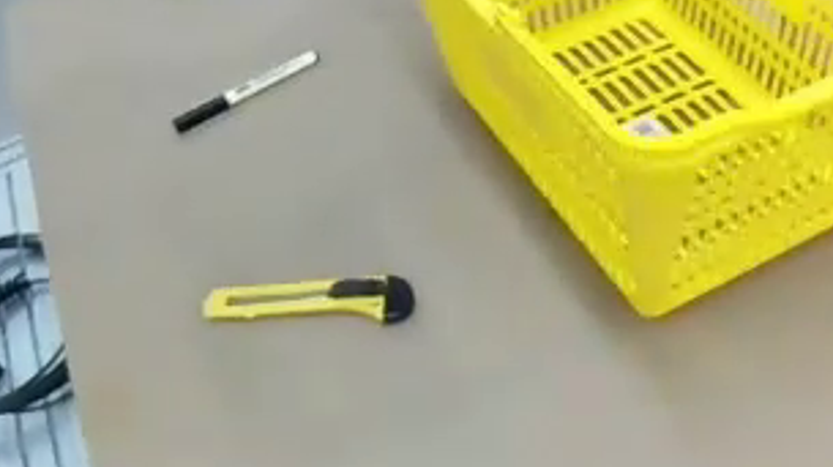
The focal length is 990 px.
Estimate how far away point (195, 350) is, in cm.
66.7
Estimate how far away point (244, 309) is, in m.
0.668
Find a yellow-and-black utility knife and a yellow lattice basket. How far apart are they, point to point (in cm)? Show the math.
Yellow-and-black utility knife: at (372, 296), depth ≈ 64.9 cm
Yellow lattice basket: at (700, 36), depth ≈ 73.8 cm
Offset across the image ≈ 33.2 cm
Depth offset = 73.8 - 64.9 = 8.9 cm
Distance = √(offset across the image² + depth offset²) = √(33.2² + 8.9²) = 34.4 cm
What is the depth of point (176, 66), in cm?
87.7
